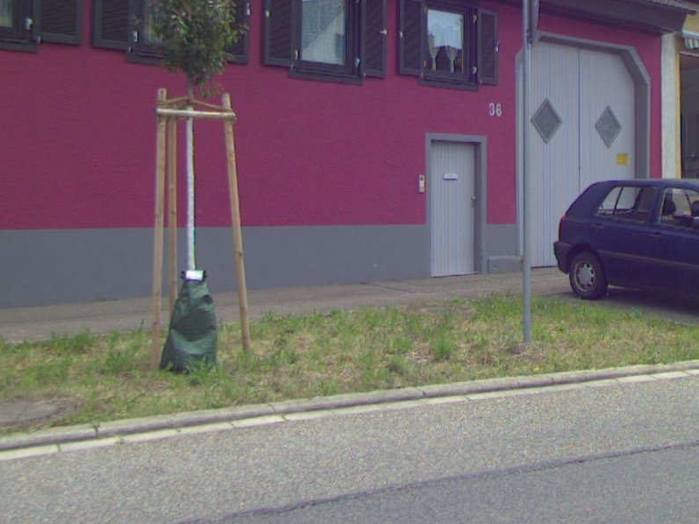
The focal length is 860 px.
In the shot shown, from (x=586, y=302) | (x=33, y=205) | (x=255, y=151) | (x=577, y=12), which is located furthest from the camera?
(x=577, y=12)

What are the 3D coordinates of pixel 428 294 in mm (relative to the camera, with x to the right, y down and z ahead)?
(910, 358, 9801)

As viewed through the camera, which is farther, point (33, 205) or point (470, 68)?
point (470, 68)

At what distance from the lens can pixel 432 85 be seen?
12429 mm

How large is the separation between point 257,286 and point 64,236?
218 cm

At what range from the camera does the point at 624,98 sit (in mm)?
15006

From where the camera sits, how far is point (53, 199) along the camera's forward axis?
9877 millimetres

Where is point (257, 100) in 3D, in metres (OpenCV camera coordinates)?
(-1.14, -1.98, 11.04)

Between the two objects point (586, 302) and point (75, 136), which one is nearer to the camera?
point (586, 302)

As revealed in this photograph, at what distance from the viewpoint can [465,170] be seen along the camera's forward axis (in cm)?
1306

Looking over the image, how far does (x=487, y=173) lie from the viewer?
1305cm

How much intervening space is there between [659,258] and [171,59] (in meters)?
5.44

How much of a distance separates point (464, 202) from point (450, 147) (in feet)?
2.85

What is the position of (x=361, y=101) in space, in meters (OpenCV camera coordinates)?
(0.18, -2.13, 11.82)

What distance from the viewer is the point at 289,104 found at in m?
11.3

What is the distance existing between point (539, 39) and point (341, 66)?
13.1ft

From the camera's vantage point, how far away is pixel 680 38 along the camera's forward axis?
1539cm

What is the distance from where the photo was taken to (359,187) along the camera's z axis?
39.1 ft

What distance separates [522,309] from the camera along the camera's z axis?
869 cm

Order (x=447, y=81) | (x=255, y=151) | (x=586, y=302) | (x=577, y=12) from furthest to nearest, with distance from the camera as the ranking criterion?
(x=577, y=12) > (x=447, y=81) > (x=255, y=151) > (x=586, y=302)

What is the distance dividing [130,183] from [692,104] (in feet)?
52.9

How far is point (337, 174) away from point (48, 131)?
3635 mm

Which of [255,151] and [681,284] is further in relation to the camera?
[255,151]
